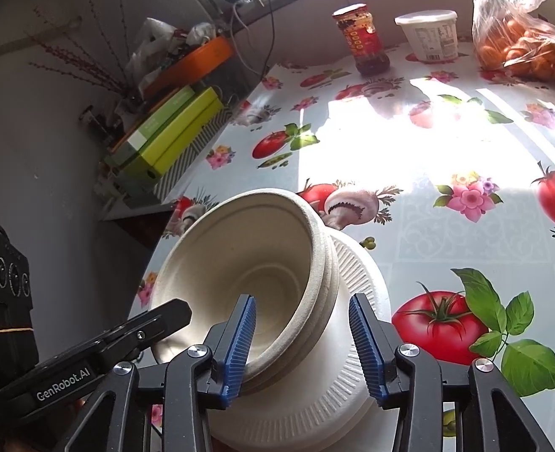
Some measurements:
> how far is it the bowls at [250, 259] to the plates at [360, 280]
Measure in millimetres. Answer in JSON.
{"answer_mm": 83}
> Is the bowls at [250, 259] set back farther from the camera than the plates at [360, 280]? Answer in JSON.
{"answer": true}
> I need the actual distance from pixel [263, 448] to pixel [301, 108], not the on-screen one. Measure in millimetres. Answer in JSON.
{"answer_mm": 472}
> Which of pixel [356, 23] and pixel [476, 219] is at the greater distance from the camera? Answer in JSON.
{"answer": "pixel [356, 23]"}
